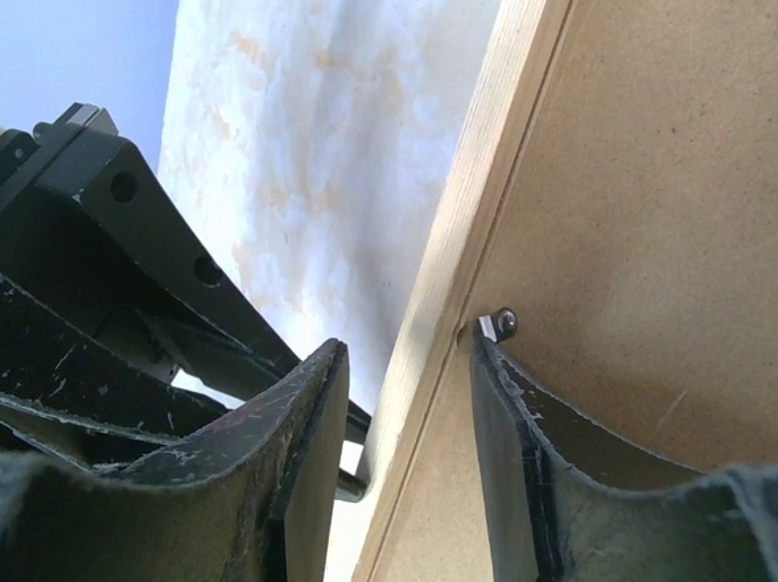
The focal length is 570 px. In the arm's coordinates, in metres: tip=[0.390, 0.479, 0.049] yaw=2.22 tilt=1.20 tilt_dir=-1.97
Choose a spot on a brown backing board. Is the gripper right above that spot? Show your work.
Brown backing board: pixel (735, 265)
Going straight down, the gripper lands at: (444, 346)
Error right in the picture ≈ 0.073 m
Error up in the picture ≈ 0.019 m
Picture right, in the arm's axes = (cos(yaw), sin(yaw)) = (cos(2.22), sin(2.22)) = (-0.605, 0.797)
Picture up, in the arm's axes = (-sin(yaw), cos(yaw)) = (-0.797, -0.605)
Move = error right · picture right + error up · picture up = 0.073 · (-0.605, 0.797) + 0.019 · (-0.797, -0.605) = (-0.059, 0.047) m
New position = tip + move = (0.390, 0.479) + (-0.059, 0.047) = (0.331, 0.526) m
Length of the move = √((-0.059)² + 0.047²) = 0.075 m
Lined up (within 0.02 m)? 0.075 ≥ 0.02, so no
